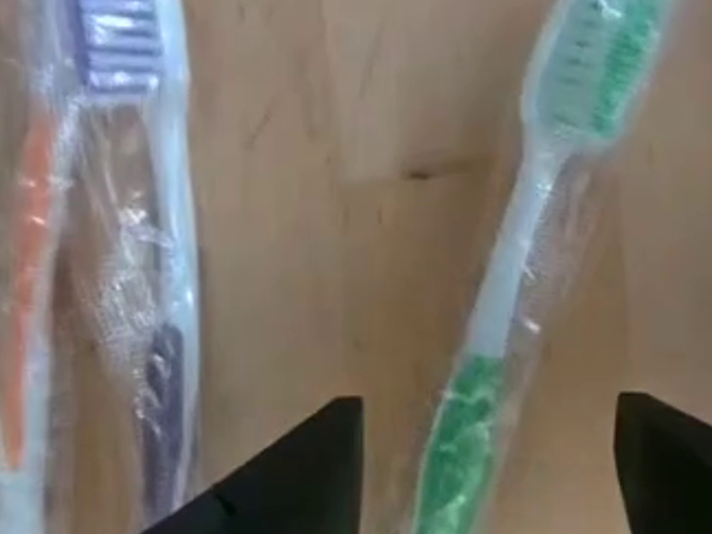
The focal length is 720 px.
> how far away is the wrapped green toothbrush near (x=504, y=339) from the camera in this shot
Options: 0.256 meters | 0.119 meters
0.119 meters
